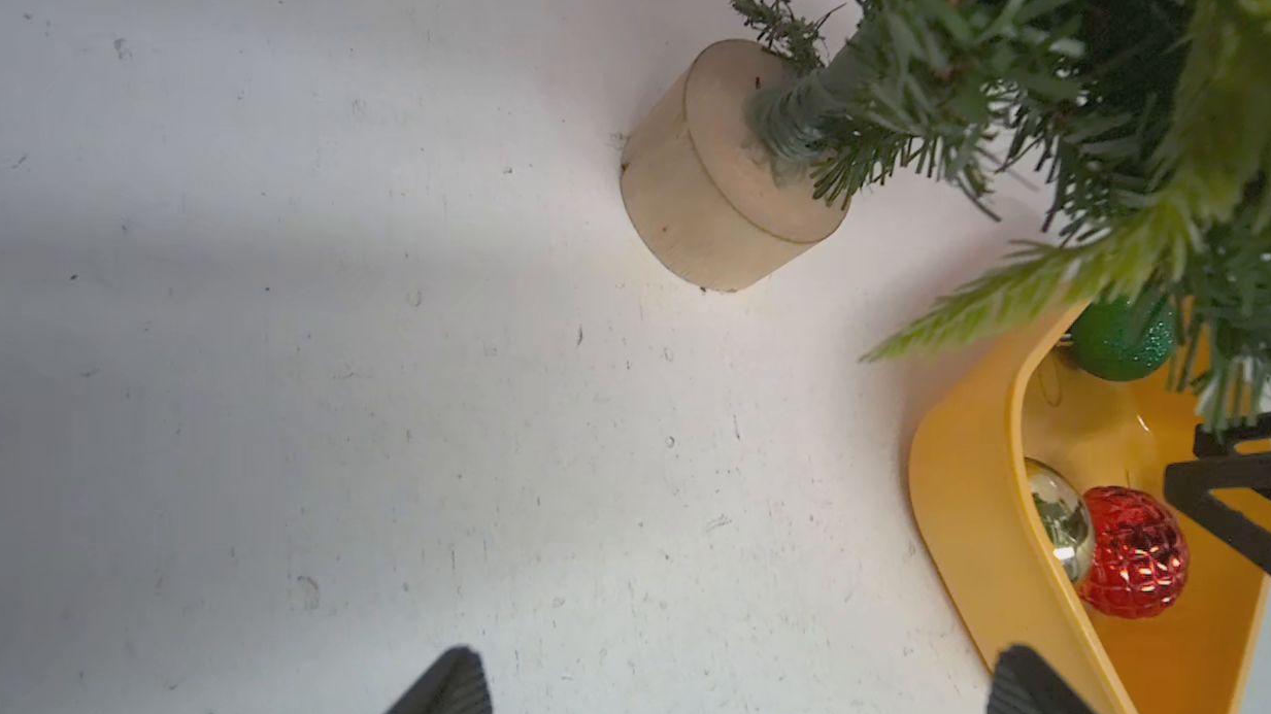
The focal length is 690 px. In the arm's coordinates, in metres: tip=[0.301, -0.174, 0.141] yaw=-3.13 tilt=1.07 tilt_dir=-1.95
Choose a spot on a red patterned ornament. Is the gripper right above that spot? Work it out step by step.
Red patterned ornament: at (1133, 583)
Where the gripper would land: (430, 661)
Error right in the picture ≈ 0.305 m
Error up in the picture ≈ 0.031 m
Picture right, in the arm's axes = (cos(yaw), sin(yaw)) = (cos(-3.13), sin(-3.13)) = (-1.000, -0.012)
Picture up, in the arm's axes = (-sin(yaw), cos(yaw)) = (0.012, -1.000)
Move = error right * picture right + error up * picture up = 0.305 * (-1.000, -0.012) + 0.031 * (0.012, -1.000) = (-0.305, -0.035) m
Target = tip + move = (0.301, -0.174) + (-0.305, -0.035) = (-0.004, -0.209) m
Distance to move = sqrt((-0.305)^2 + (-0.035)^2) = 0.307 m
Lined up (within 0.02 m)? 0.307 >= 0.02, so no
